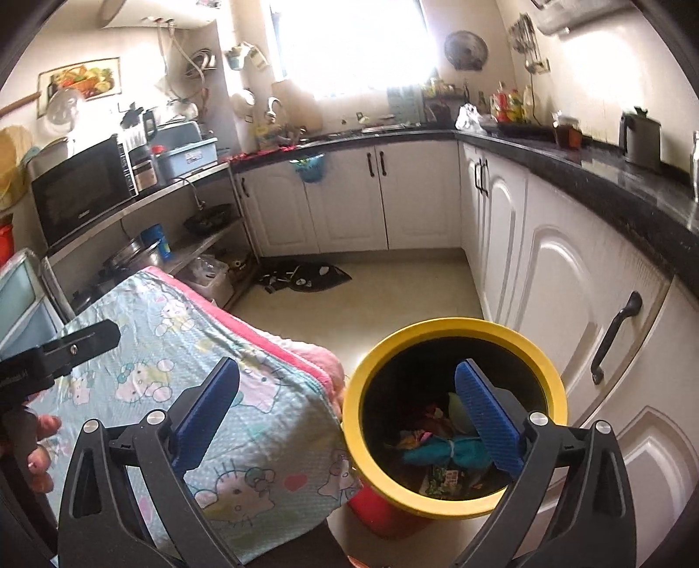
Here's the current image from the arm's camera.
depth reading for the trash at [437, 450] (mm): 343
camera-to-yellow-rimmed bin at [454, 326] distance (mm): 361
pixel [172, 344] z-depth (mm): 347
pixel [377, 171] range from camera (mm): 1255
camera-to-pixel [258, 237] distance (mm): 1649
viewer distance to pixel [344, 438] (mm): 250
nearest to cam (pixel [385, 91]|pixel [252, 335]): pixel [252, 335]
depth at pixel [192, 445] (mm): 63
